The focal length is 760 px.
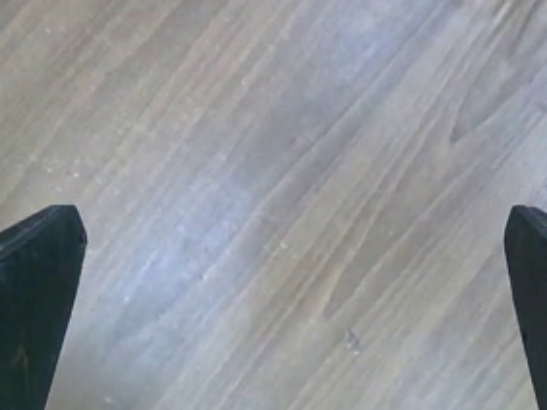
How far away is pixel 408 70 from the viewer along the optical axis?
1.136ft

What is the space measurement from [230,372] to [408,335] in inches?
3.21

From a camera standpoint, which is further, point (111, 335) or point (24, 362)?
point (111, 335)

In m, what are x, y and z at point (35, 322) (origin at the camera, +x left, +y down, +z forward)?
(0.040, 0.019, 0.133)

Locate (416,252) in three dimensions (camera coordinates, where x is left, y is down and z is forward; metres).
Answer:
(-0.065, 0.021, 0.345)

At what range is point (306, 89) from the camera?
0.349m

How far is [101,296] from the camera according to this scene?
354mm

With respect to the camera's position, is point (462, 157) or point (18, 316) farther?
point (462, 157)

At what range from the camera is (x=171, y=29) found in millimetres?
353

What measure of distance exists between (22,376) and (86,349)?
23.3 centimetres

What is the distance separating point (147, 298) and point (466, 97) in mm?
173

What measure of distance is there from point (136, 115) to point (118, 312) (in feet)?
0.295

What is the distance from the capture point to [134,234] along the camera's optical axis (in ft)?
1.159

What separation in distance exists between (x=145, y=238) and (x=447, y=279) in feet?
0.454

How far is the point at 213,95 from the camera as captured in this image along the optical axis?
351 mm

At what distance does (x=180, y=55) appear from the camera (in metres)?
0.353

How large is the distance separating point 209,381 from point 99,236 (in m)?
0.082

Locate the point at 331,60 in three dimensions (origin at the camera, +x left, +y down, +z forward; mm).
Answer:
(-27, -67, 348)

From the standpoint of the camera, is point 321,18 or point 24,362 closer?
point 24,362

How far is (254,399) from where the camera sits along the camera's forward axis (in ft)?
1.146

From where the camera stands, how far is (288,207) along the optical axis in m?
0.349
